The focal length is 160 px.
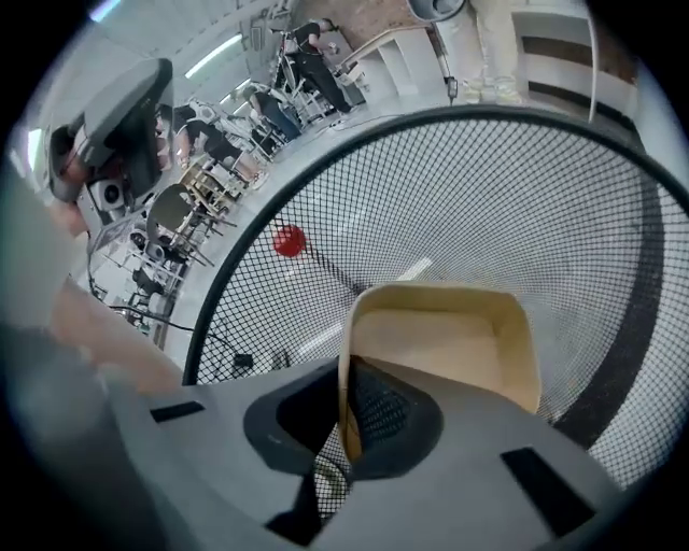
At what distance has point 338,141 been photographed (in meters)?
1.044

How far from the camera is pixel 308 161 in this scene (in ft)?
3.718

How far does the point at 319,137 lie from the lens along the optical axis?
1.556 meters

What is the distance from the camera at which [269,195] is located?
1192 mm

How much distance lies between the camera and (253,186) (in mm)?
1623

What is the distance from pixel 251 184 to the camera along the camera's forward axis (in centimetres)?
164.7
